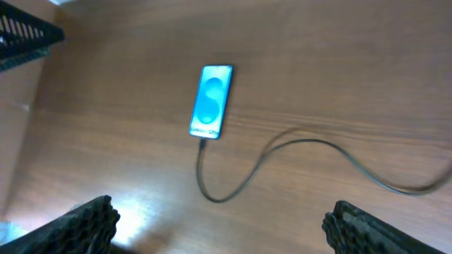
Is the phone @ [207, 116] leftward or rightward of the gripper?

Left.

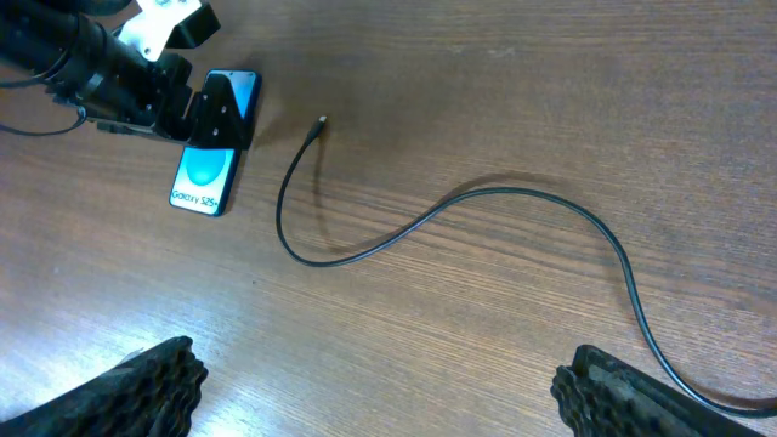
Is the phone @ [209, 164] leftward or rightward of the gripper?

Left.

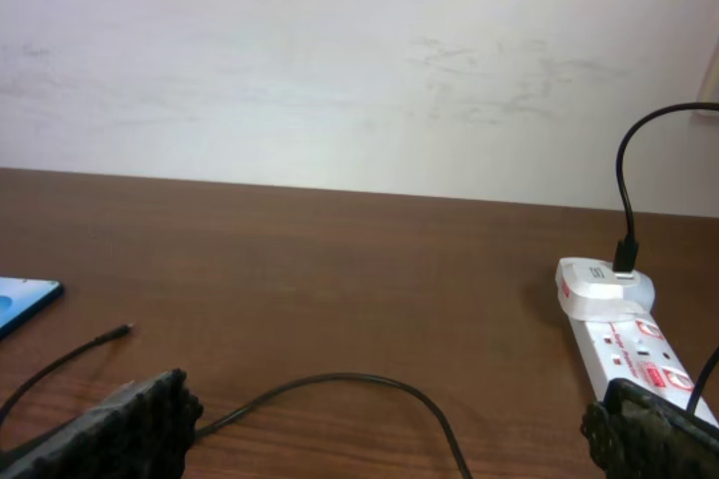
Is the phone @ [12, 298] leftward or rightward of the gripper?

Left.

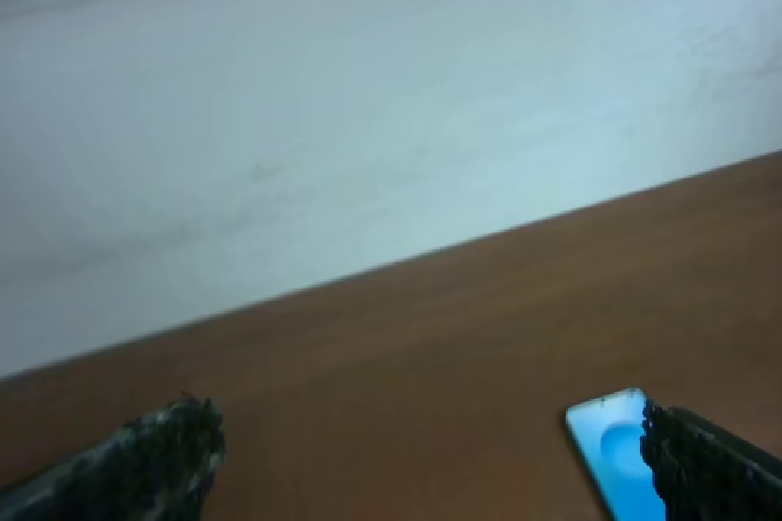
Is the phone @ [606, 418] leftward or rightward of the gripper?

Right.

